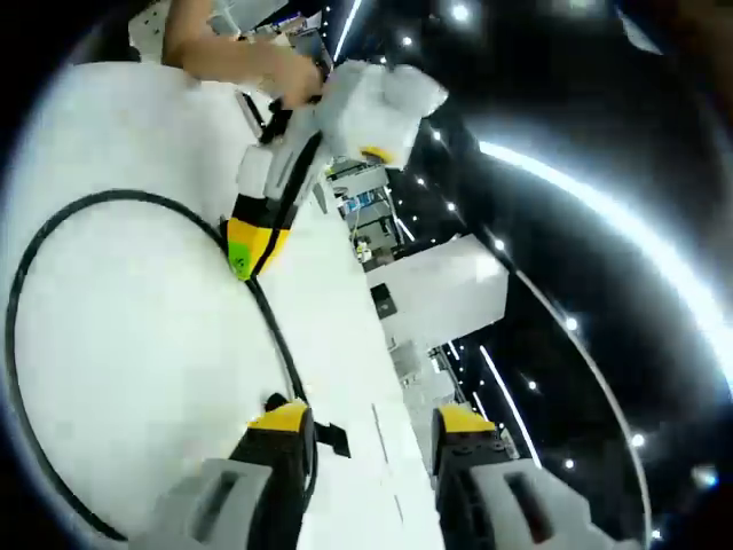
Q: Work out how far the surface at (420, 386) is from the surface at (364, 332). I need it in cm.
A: About 208.2 cm.
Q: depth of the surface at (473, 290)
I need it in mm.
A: About 3242 mm.
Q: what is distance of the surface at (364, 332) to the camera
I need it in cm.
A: About 64.5 cm.
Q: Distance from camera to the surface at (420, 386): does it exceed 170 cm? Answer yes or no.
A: Yes.
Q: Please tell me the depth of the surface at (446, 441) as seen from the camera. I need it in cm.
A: About 7.3 cm.
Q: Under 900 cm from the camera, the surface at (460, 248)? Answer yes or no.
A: Yes.
